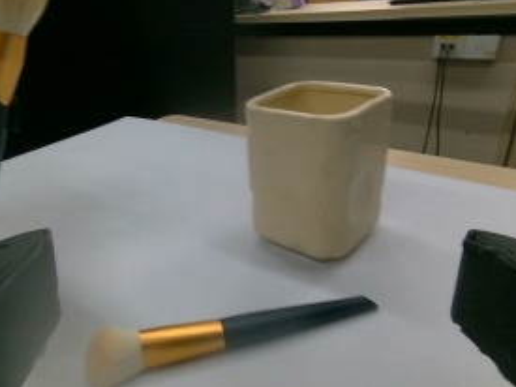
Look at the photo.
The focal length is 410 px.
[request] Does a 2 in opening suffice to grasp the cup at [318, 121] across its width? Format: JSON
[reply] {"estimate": false}
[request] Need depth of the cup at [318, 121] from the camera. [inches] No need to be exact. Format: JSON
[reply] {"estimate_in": 10}
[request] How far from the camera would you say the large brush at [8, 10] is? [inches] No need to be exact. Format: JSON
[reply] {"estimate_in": 9}
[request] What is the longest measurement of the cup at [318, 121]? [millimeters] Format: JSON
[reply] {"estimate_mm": 137}
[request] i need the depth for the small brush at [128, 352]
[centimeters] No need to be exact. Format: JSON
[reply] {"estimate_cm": 21}
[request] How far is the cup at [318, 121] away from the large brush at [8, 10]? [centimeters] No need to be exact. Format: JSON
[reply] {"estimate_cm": 19}
